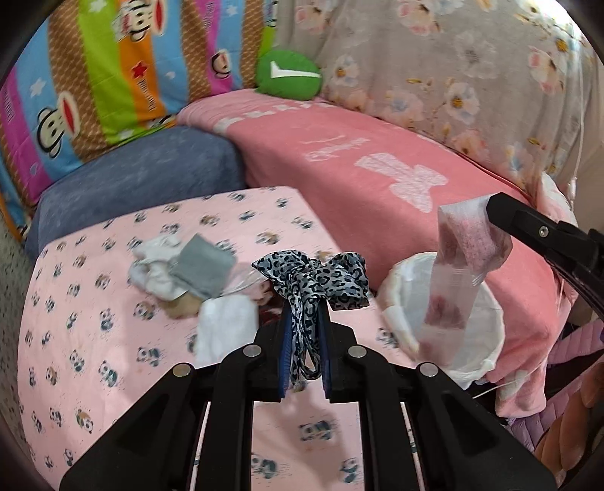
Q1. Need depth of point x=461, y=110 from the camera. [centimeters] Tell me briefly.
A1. Seen from the camera, point x=461, y=110 lies at a depth of 67.9 centimeters.

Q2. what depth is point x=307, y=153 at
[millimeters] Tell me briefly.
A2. Point x=307, y=153 has a depth from the camera of 542 millimeters.

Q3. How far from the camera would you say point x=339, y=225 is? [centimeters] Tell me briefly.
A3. The estimated depth of point x=339, y=225 from the camera is 55.1 centimeters.

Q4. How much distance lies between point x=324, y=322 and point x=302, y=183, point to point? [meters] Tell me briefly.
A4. The segment joining point x=324, y=322 and point x=302, y=183 has a length of 0.503 meters.

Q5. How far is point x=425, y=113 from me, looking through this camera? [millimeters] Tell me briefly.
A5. The camera is separated from point x=425, y=113 by 803 millimeters.

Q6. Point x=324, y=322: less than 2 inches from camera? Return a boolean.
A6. False

